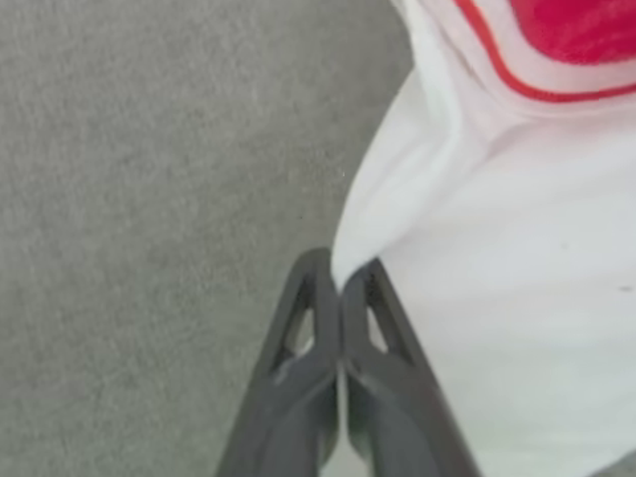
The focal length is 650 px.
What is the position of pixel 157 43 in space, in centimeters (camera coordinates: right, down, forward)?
(-4.9, -6.0, 19.7)

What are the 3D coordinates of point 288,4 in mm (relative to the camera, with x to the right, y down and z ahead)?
(-9, -71, 193)

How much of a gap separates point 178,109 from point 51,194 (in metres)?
0.045

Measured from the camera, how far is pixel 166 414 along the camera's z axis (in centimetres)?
18.1

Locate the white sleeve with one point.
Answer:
[596, 266]

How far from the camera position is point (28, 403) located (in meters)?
0.186

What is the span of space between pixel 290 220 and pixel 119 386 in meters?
0.064

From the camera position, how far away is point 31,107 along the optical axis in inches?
7.87

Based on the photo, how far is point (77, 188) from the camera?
0.633 ft

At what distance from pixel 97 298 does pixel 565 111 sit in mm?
133

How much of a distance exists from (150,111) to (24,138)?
4.0 cm

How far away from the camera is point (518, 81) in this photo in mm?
136

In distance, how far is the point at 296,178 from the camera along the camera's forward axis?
0.184m

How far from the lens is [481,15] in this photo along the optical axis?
0.437ft

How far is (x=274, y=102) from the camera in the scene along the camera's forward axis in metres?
0.188
